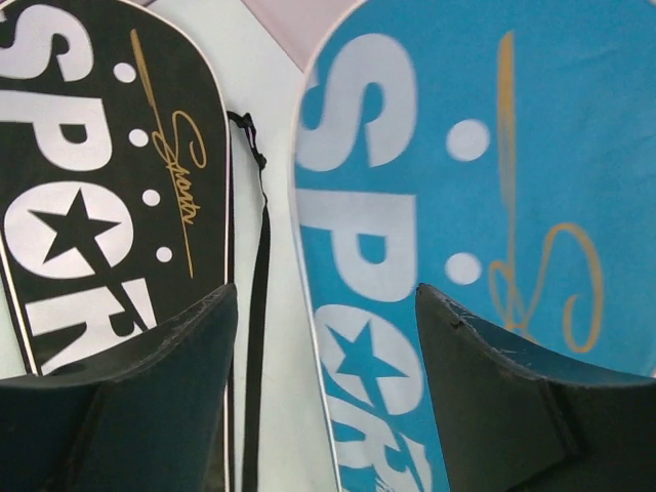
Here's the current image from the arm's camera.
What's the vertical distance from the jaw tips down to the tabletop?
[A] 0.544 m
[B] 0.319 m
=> B
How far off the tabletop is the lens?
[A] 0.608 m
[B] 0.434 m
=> B
